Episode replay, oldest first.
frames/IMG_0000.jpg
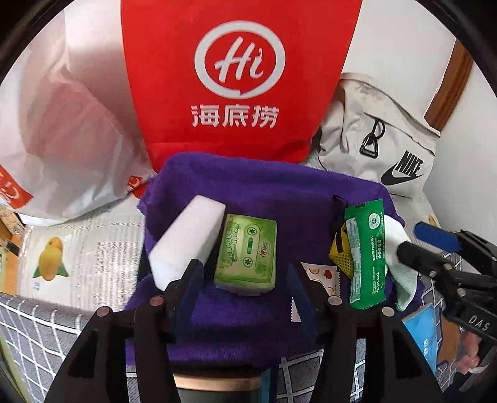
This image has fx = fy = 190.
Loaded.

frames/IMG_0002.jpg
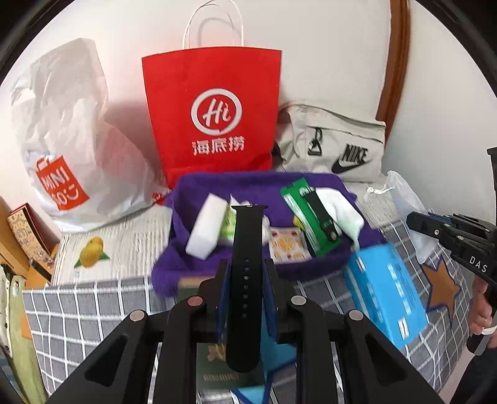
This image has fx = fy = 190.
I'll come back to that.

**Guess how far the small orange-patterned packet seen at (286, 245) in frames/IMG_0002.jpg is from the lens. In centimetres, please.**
About 28.9 cm.

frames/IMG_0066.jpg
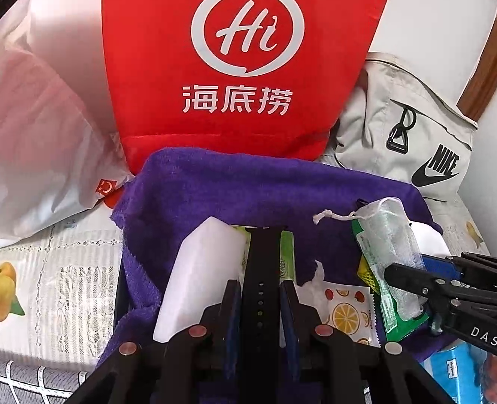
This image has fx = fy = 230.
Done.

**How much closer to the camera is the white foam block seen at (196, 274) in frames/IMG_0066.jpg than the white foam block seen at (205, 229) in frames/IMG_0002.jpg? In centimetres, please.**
12.3 cm.

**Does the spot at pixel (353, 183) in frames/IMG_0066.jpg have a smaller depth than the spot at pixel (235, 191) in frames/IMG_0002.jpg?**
Yes.

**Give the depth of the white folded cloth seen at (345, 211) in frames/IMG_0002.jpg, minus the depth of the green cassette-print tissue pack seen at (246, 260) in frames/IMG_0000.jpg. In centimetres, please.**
10.7 cm.

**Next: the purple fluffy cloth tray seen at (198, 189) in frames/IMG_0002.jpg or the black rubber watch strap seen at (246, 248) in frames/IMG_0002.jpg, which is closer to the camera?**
The black rubber watch strap.

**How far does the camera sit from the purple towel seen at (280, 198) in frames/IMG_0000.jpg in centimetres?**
About 24.4 cm.

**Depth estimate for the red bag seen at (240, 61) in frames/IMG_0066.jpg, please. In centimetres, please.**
About 16.1 cm.

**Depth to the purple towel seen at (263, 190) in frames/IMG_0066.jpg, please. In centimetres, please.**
About 23.5 cm.

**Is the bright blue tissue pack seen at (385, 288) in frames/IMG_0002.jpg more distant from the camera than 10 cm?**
Yes.

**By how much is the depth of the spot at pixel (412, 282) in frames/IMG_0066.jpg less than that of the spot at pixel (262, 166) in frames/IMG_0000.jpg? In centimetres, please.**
10.8 cm.

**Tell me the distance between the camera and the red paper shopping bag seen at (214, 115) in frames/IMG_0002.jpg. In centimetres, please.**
About 28.8 cm.

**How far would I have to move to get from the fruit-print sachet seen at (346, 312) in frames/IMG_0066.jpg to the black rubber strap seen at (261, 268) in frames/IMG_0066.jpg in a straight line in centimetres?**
About 9.9 cm.

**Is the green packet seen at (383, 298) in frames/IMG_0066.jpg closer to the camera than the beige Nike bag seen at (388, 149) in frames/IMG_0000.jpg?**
Yes.

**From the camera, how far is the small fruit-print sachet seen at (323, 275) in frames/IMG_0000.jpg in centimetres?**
About 19.4 cm.

